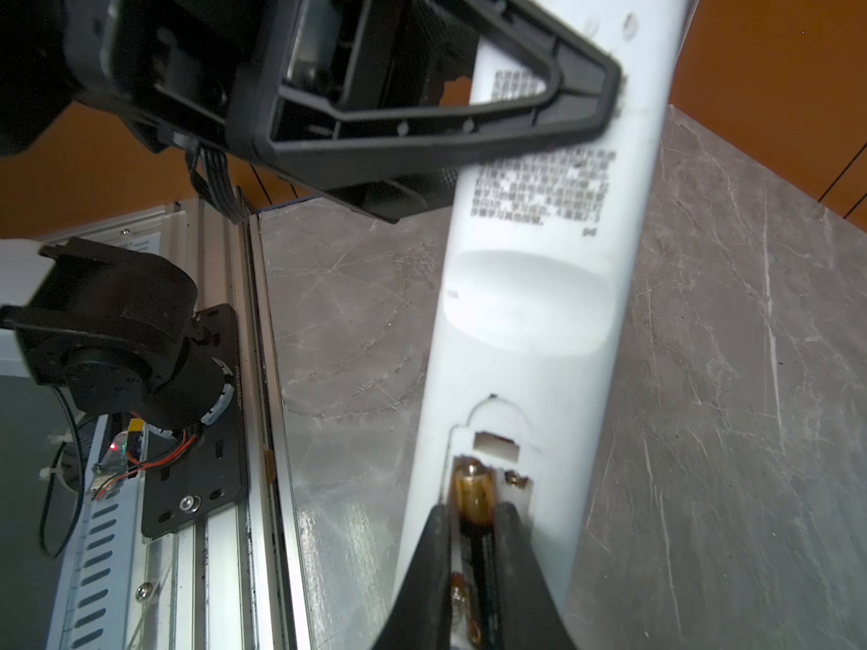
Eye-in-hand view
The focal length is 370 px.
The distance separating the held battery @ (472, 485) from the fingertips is 1.3 centimetres.
